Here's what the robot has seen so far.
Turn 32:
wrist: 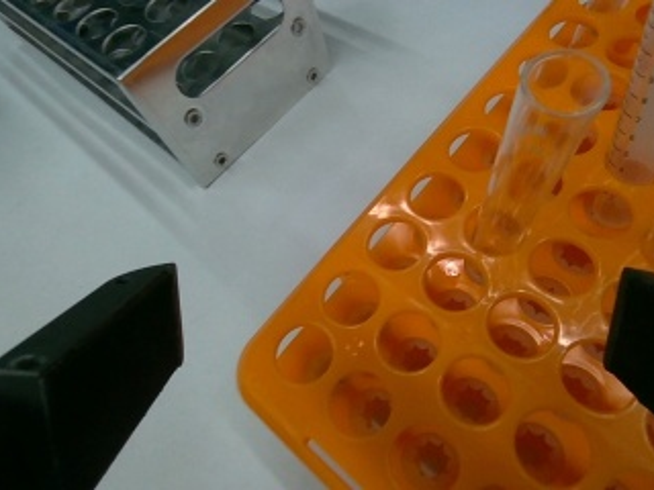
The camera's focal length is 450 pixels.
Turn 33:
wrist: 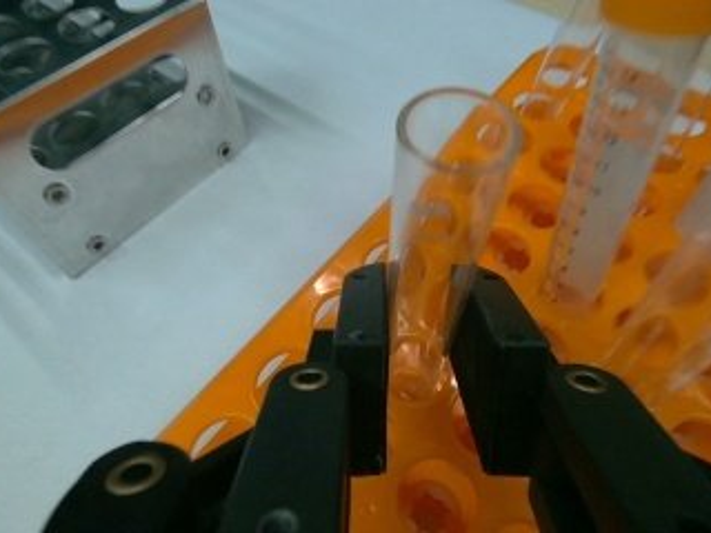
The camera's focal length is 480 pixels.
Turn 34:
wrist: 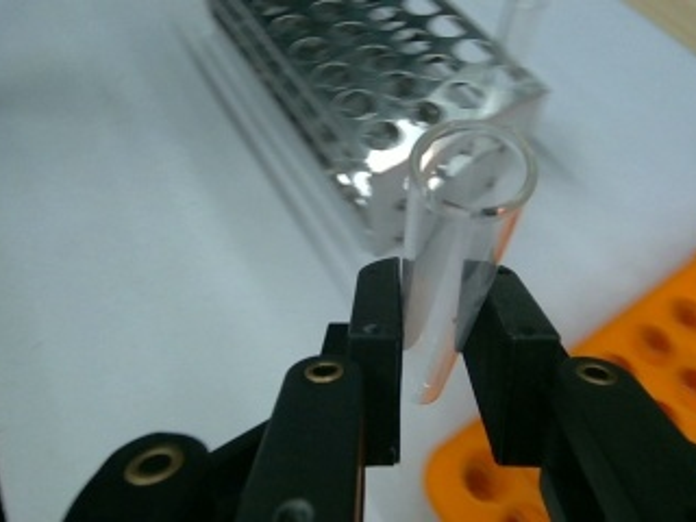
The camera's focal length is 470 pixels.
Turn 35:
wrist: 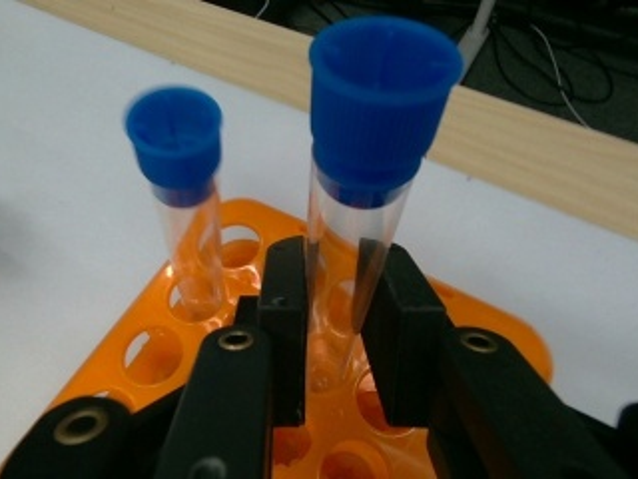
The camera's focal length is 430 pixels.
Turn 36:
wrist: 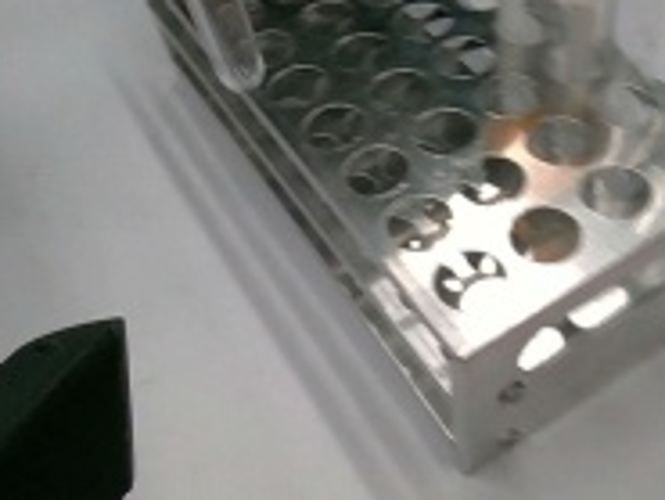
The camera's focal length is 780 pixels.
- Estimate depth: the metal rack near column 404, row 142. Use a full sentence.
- Measured from the camera, the metal rack near column 404, row 142 is 229 mm away.
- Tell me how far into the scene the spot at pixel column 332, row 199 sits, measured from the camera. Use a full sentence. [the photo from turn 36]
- The spot at pixel column 332, row 199 is at a depth of 221 mm.
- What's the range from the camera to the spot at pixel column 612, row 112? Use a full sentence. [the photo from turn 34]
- The distance from the camera to the spot at pixel column 612, row 112 is 311 mm.
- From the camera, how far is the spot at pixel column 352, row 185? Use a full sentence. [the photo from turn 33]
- The depth of the spot at pixel column 352, row 185 is 224 mm.
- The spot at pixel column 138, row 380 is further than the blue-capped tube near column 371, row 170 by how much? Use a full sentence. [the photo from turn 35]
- Subtracting the depth of the blue-capped tube near column 371, row 170 from that of the spot at pixel column 138, row 380 gives 73 mm.
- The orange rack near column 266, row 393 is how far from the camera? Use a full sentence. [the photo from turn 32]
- The distance from the camera to the orange rack near column 266, row 393 comes out to 131 mm.
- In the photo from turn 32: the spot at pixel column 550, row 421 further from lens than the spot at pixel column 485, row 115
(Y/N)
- N
